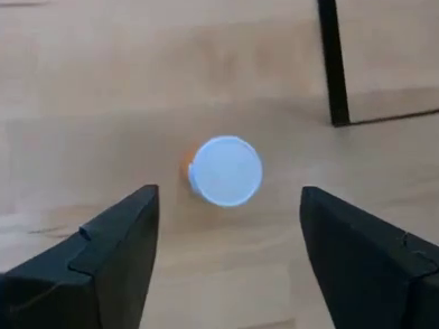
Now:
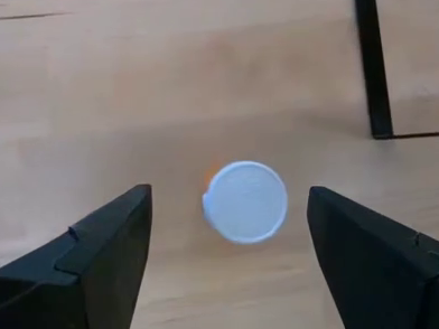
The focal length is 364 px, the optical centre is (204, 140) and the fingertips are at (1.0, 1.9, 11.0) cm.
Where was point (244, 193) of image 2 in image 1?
[224, 163]
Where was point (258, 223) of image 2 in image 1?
[235, 189]
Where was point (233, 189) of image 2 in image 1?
[215, 159]
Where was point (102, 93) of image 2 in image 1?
[89, 80]
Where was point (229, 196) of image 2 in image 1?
[211, 165]
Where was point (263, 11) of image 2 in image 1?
[239, 11]
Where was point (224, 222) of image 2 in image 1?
[206, 187]
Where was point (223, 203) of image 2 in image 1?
[206, 171]
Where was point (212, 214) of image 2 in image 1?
[196, 181]
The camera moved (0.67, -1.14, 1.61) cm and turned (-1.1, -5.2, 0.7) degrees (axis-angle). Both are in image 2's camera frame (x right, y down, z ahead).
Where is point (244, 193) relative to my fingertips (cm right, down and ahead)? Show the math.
In image 1: (224, 163)
Lens distortion: small
Corrected for the turn = (224, 163) rotated by (1.1, 5.2, -0.7) degrees = (258, 156)
Shift in y = 156 - 193 = -37 px
Pixels from centre = 156 - 140 = 16 px
Depth = (focal length × move down - pixels from centre × move ahead) / shift = (364 × (-1.14) - 16 × 1.61) / (-37) = (-414.96 - 25.76) / (-37) = -440.72 / (-37) = 11.9 cm
Right of the camera = (x - centre x) × depth / focal length = (244 - 204) × 11.9 / 364 = 1.3 cm
Down from the camera = (y - centre y) × depth / focal length = (193 - 140) × 11.9 / 364 = 1.7 cm
Offset = (right, down, depth) - fingertips = (1.3, 1.7, 11.9) - (1.0, 1.9, 11.0) = (0.3, -0.2, 0.9) cm
Is that point where the fingertips would close? maybe
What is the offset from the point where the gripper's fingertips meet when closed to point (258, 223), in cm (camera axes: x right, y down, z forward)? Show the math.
In image 1: (235, 189)
Lens distortion: small
Corrected for the turn = (235, 189) rotated by (1.1, 5.2, -0.7) degrees = (269, 182)
Shift in y = 182 - 223 = -41 px
Pixels from centre = 182 - 140 = 42 px
Depth = (focal length × move down - pixels from centre × move ahead) / shift = (364 × (-1.14) - 42 × 1.61) / (-41) = (-414.96 - 67.62) / (-41) = -482.58 / (-41) = 11.8 cm
Right of the camera = (x - centre x) × depth / focal length = (258 - 204) × 11.8 / 364 = 1.8 cm
Down from the camera = (y - centre y) × depth / focal length = (223 - 140) × 11.8 / 364 = 2.7 cm
Offset = (right, down, depth) - fingertips = (1.8, 2.7, 11.8) - (1.0, 1.9, 11.0) = (0.8, 0.8, 0.8) cm
Is that point where the fingertips would close? maybe
